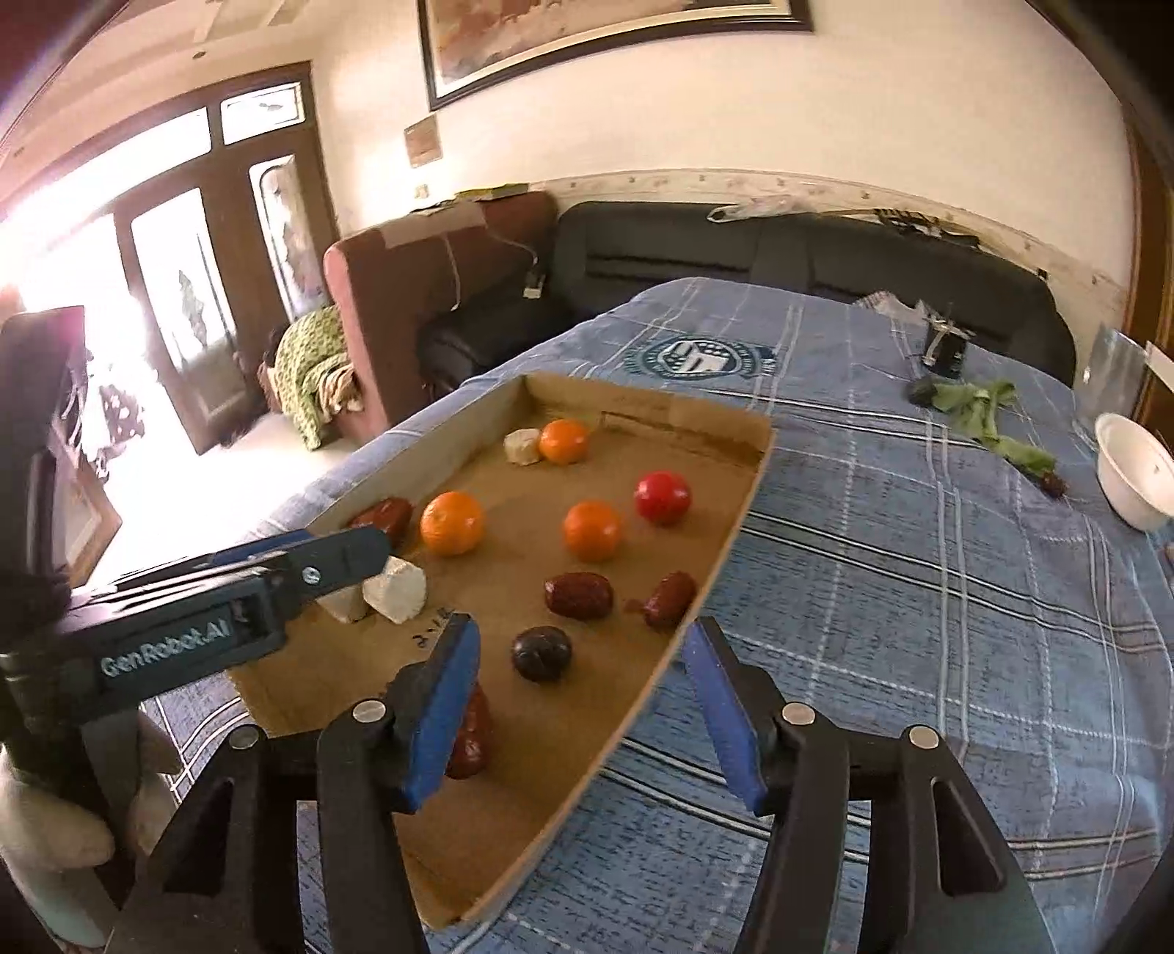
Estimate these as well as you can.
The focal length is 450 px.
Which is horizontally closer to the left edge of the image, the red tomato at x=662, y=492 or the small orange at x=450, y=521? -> The small orange.
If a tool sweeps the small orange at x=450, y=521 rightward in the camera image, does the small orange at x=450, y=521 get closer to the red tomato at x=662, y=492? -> Yes.
